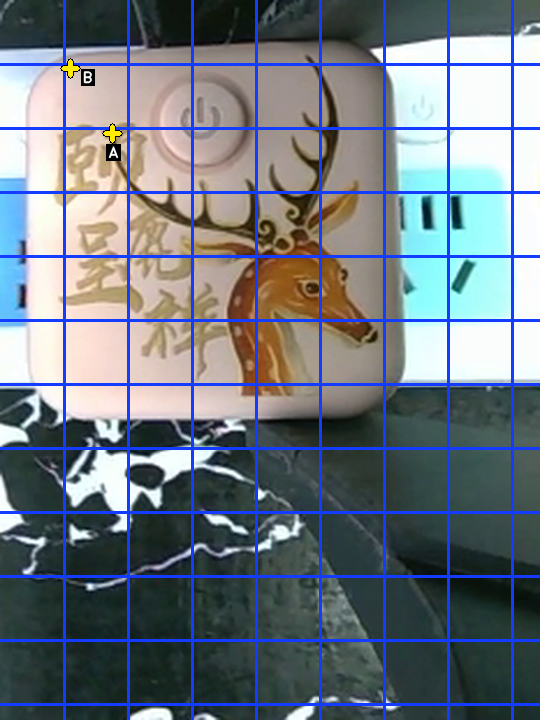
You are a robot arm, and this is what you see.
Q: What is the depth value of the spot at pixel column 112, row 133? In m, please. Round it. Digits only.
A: 0.13
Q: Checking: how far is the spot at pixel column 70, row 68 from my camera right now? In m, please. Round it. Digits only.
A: 0.13
